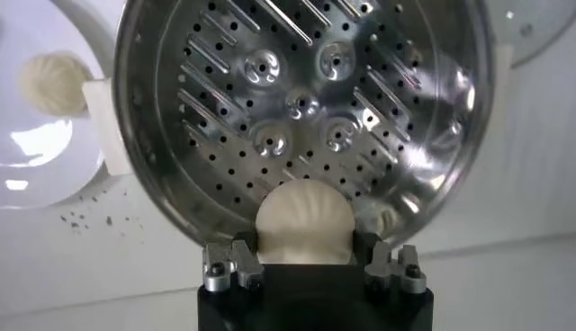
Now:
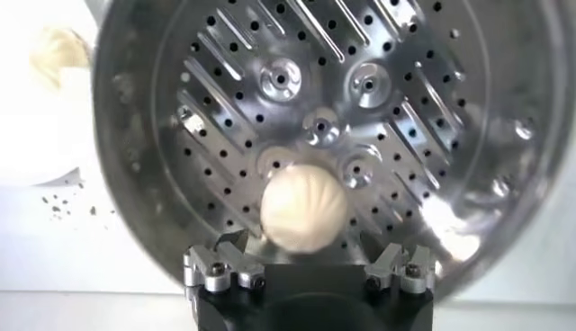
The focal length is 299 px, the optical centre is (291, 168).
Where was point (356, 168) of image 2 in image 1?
[338, 134]
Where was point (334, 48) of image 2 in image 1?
[302, 34]
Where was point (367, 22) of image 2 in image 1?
[326, 8]
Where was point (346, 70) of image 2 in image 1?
[316, 51]
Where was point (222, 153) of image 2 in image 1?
[222, 139]
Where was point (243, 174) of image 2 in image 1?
[242, 154]
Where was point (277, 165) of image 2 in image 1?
[270, 141]
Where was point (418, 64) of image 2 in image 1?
[374, 37]
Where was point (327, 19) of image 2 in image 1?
[292, 11]
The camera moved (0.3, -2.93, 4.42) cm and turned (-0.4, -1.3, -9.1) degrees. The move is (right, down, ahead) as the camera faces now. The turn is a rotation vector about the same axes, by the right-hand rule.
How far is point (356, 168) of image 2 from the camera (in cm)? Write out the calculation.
Same point in image 1: (338, 134)
Lens distortion: small
With the camera's turn undone = (338, 134) rotated by (0.4, 1.3, 9.1) degrees = (350, 140)
Disparity in y = 140 − 168 = -28 px
Pixels from centre = 140 − 168 = -28 px
Depth = (focal length × move down − pixels from centre × move ahead) / disparity = (299 × (-2.93) − (-28) × 4.42) / (-28) = (-876.07 − (-123.76)) / (-28) = -752.31 / (-28) = 26.9 cm
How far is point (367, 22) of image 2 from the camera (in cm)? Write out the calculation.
Same point in image 1: (326, 8)
Lens distortion: small
With the camera's turn undone = (326, 8) rotated by (0.4, 1.3, 9.1) degrees = (358, 13)
Disparity in x = 358 − 367 = -9 px, too small to triangulate
Estimated depth ≈ 22.6 cm
